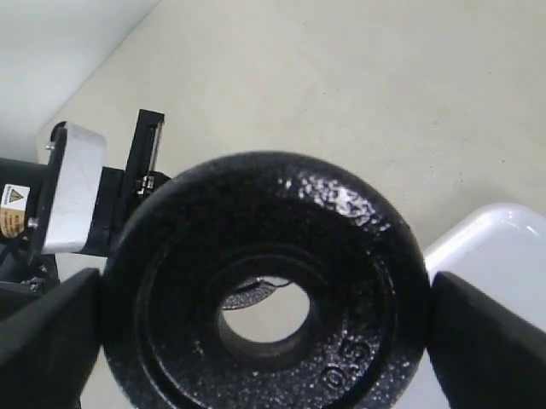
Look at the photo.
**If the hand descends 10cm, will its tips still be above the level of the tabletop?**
yes

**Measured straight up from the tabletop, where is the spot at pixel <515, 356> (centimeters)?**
Relative to the tabletop, the height of the spot at pixel <515, 356> is 26.3cm.

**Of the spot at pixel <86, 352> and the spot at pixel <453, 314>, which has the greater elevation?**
The one that's higher is the spot at pixel <86, 352>.

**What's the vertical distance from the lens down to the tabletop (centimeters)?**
The lens's height over the tabletop is 35.1cm.

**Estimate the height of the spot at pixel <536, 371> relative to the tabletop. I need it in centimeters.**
Measured up from the tabletop, the spot at pixel <536, 371> is at 26.5cm.

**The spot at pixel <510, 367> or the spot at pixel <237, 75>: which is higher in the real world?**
The one that's higher is the spot at pixel <510, 367>.

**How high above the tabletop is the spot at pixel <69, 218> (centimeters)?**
Relative to the tabletop, the height of the spot at pixel <69, 218> is 23.7cm.

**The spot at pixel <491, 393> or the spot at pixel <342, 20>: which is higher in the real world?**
Of the spot at pixel <491, 393> and the spot at pixel <342, 20>, the spot at pixel <491, 393> is higher.

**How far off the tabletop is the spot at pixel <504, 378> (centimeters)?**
Relative to the tabletop, the height of the spot at pixel <504, 378> is 25.9cm.

